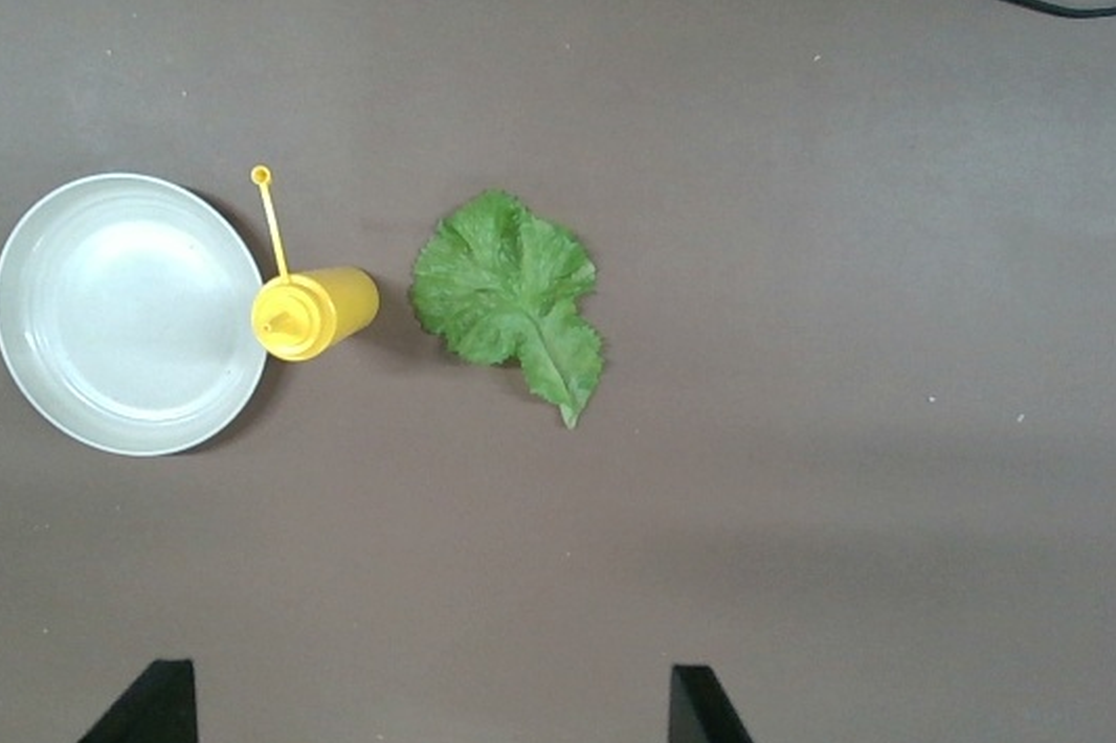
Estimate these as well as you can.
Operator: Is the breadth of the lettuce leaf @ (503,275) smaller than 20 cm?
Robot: yes
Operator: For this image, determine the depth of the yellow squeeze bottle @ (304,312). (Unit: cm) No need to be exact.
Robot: approximately 43 cm
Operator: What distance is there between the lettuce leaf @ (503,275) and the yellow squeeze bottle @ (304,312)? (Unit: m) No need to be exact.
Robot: approximately 0.17 m
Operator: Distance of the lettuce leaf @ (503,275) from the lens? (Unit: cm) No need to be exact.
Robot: approximately 56 cm
